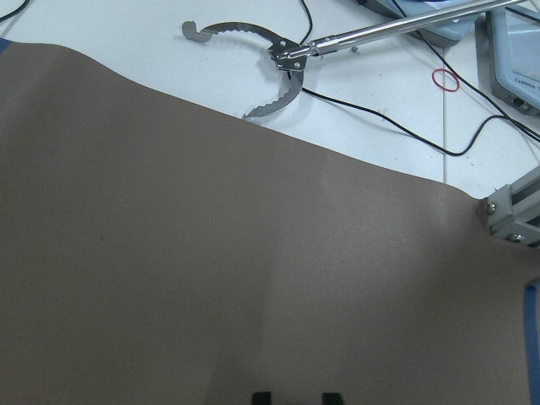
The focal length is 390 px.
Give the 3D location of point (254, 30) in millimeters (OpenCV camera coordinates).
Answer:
(-20, -214, 483)

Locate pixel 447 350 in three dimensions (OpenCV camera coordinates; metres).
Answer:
(0.110, 0.091, 0.244)

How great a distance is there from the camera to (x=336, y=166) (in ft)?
0.954

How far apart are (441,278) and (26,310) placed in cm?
25.0

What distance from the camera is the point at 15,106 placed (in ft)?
0.818

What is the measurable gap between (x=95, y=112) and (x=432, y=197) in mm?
249

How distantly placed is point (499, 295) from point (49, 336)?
0.918 ft

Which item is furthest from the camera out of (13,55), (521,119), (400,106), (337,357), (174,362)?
(521,119)

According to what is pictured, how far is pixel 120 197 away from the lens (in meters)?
0.238

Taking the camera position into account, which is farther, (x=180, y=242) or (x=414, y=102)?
(x=414, y=102)

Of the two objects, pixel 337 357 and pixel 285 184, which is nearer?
pixel 337 357

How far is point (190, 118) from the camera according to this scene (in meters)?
0.279

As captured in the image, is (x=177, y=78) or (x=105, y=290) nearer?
(x=105, y=290)

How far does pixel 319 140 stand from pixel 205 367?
0.301 metres

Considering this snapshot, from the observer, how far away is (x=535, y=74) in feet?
1.895

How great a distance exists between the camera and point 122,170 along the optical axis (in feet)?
0.810

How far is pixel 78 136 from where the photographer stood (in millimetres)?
251

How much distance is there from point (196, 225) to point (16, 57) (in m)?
0.173

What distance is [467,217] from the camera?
0.298 meters

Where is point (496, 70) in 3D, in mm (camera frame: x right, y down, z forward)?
(323, -192, 558)

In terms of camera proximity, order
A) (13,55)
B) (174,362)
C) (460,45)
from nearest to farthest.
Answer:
(174,362) → (13,55) → (460,45)

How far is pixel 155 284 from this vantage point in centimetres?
21.9

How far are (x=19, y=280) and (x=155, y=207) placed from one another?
0.080 m
